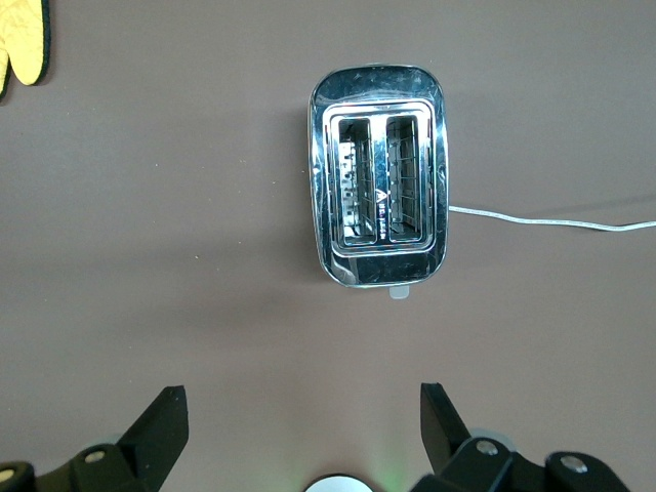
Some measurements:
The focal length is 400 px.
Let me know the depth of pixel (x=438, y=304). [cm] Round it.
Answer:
66 cm
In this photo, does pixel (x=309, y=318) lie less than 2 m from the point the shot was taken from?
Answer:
Yes
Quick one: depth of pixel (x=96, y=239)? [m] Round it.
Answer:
0.63 m
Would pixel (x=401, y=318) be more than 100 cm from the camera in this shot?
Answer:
No
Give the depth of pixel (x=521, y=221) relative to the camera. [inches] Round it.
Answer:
25 in
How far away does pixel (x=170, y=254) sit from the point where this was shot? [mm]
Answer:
637 mm
